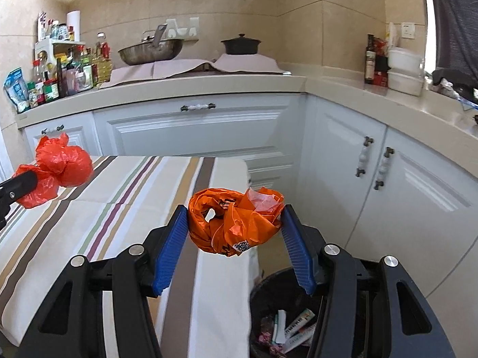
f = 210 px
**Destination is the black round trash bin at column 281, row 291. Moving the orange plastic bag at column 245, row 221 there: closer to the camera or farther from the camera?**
farther

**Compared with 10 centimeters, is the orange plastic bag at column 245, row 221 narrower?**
yep

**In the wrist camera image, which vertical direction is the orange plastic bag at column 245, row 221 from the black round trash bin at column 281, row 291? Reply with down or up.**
up

